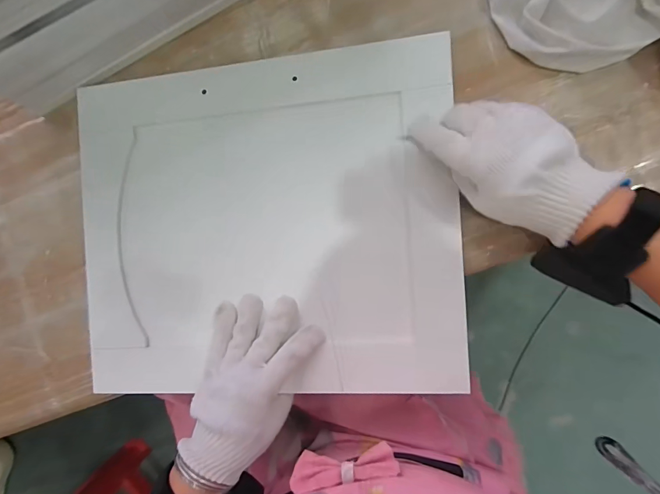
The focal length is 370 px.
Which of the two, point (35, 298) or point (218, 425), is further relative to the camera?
point (35, 298)

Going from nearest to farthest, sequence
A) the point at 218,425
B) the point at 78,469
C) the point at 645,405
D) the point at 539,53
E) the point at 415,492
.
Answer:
1. the point at 415,492
2. the point at 218,425
3. the point at 539,53
4. the point at 645,405
5. the point at 78,469

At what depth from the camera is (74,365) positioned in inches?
16.15

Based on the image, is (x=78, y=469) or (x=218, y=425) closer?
(x=218, y=425)

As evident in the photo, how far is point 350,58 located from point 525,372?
3.405 feet

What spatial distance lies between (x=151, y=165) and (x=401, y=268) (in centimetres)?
28.7

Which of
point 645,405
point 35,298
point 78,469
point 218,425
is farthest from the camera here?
point 78,469

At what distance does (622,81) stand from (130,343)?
537 mm

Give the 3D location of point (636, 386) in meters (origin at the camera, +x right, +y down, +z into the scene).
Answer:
(0.750, 0.345, 0.925)

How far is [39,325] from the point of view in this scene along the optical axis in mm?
404

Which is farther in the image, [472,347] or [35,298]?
[472,347]

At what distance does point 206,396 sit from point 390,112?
0.322 metres

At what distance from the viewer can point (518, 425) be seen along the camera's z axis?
1045mm

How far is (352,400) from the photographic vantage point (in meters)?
0.429

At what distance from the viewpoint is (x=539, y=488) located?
3.215 feet

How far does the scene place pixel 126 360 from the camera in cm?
37.7

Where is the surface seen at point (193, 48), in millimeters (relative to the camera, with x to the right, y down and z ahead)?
(-149, -214, 399)

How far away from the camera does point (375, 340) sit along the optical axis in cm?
35.6

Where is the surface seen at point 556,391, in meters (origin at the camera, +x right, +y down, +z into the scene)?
(0.621, 0.401, 1.027)

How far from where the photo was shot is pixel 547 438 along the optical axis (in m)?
1.009

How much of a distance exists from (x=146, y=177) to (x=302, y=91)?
190 millimetres

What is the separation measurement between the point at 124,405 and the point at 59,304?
1022 mm

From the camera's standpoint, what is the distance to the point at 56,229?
41.0 centimetres
